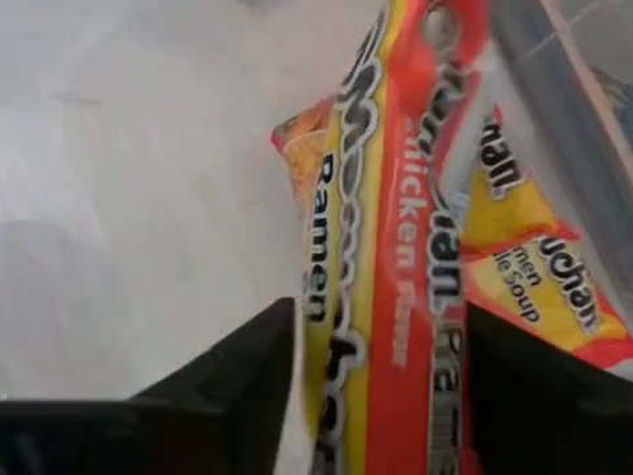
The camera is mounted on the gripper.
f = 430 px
- depth to the orange noodle packet at x=389, y=251 (cm): 7.5
- camera depth of the surface at x=129, y=169 (cm): 30.1
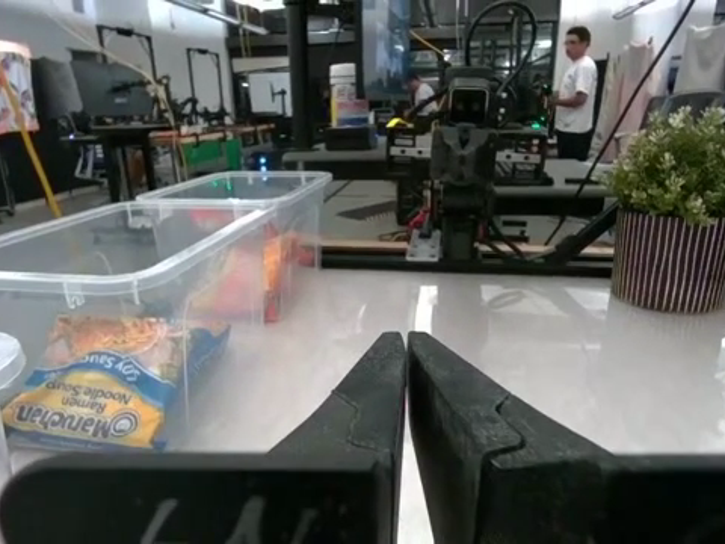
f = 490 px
- depth to the surface at x=428, y=309 (cm): 60.8
- camera depth of the surface at x=535, y=203 (cm): 108.1
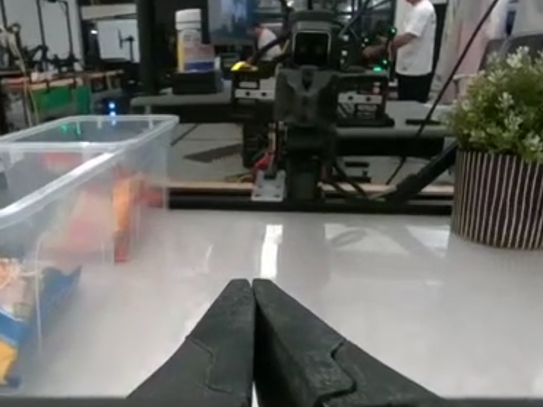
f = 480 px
- depth to the potted plant at x=524, y=142 (cm): 56.7
- camera depth of the surface at x=400, y=331 (cm): 43.3
